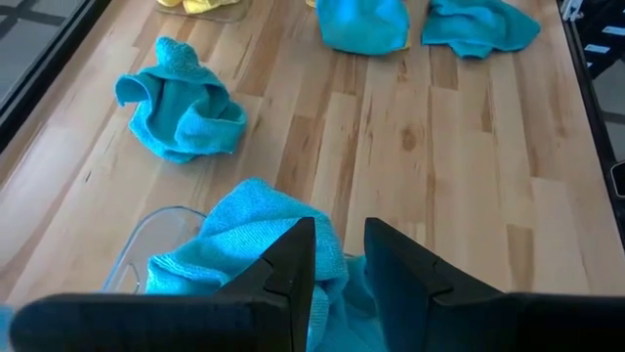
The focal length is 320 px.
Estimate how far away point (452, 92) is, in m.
0.449
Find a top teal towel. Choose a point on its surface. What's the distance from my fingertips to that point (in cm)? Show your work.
Where the fingertips would meet: at (344, 234), depth: about 11.0 cm
Top teal towel: at (363, 24), depth: about 45.2 cm
Forward = object depth - fingertip depth = 45.2 - 11.0 = 34.2 cm
Right of the fingertips: about 6.0 cm
Down from the fingertips: about -24.0 cm
Distance = sqrt(forward^2 + right^2 + down^2) = sqrt(34.2^2 + 6.0^2 + (-24.0)^2) = 42.2 cm
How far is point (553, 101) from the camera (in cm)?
45.4
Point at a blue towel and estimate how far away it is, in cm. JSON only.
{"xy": [257, 211], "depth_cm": 24.1}
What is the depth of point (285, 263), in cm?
7.1
